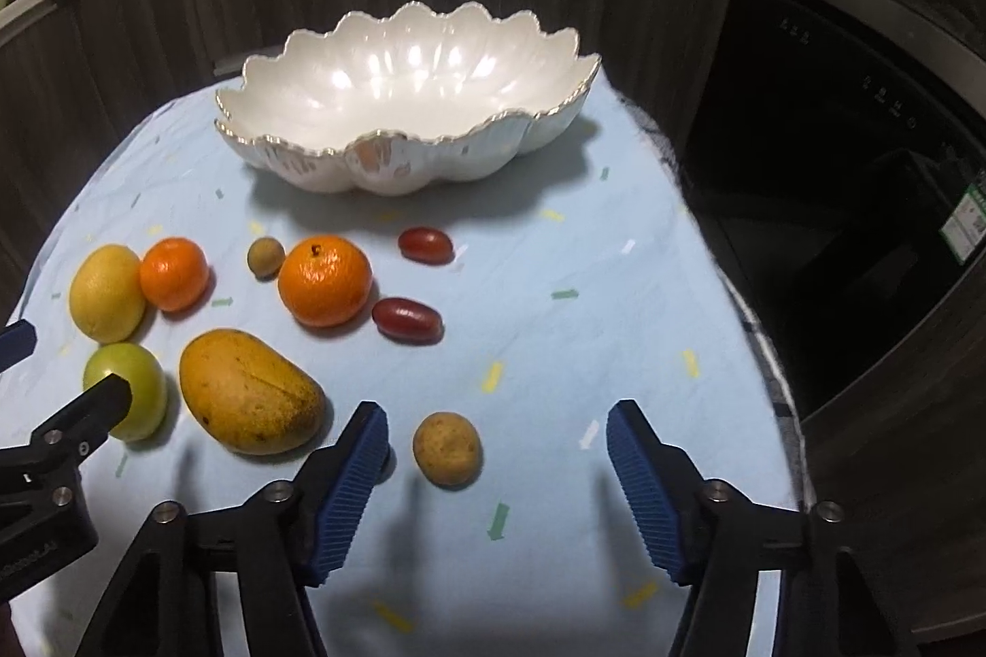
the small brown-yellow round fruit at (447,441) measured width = 2.5 cm
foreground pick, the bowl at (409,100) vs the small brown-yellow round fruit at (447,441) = the small brown-yellow round fruit
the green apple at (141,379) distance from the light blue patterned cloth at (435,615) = 16.1 cm
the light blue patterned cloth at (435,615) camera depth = 12.0 cm
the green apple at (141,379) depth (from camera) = 13.6 cm
